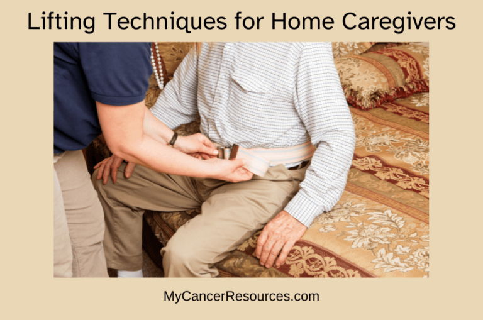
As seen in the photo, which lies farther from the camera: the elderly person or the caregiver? It would be the elderly person.
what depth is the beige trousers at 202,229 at I'd say 6.3 feet.
